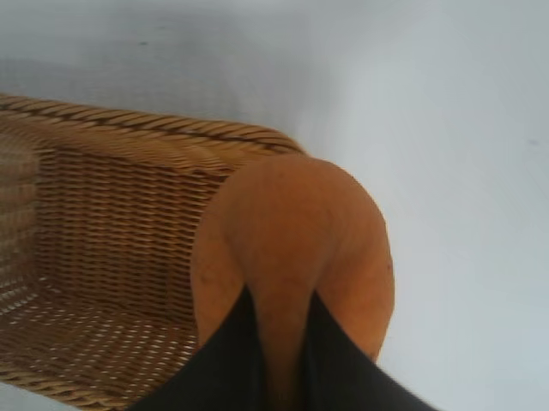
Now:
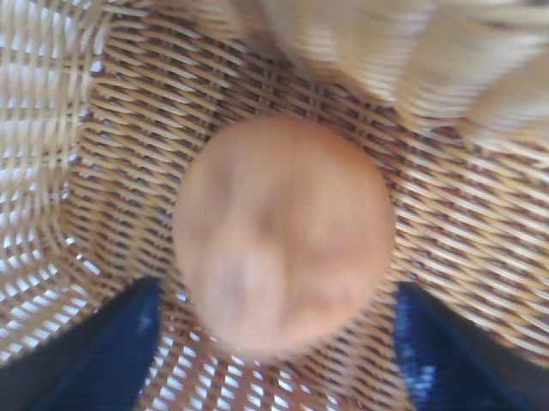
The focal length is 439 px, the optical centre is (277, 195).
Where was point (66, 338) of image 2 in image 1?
on the gripper
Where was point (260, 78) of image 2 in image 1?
[114, 165]
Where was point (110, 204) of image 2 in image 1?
[57, 250]
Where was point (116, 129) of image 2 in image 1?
[52, 209]
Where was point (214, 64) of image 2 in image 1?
[92, 164]
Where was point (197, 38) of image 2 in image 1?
[81, 154]
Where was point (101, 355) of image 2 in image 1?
on the gripper
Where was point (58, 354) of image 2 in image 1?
on the gripper
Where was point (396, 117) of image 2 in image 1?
[177, 168]
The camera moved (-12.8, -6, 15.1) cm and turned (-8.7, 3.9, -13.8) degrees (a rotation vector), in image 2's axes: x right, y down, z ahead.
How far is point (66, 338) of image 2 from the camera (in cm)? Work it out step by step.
Match in image 1: it moves with the camera, so can't triangulate
Depth ≈ 8.6 cm
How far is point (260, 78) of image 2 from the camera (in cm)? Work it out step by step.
Match in image 1: (114, 165)
Lens distortion: small
Without the rotation = (114, 165) rotated by (8.7, -3.9, 13.8) degrees = (95, 51)
Disparity in x = 95 - 260 = -165 px
Pixels from centre = 95 - 277 = -182 px
Depth = (focal length * move right - pixels from centre * move ahead) / disparity = (439 * (-12.8) - (-182) * 15.1) / (-165) = (-5619.2 - (-2748.2)) / (-165) = -2871 / (-165) = 17.4 cm
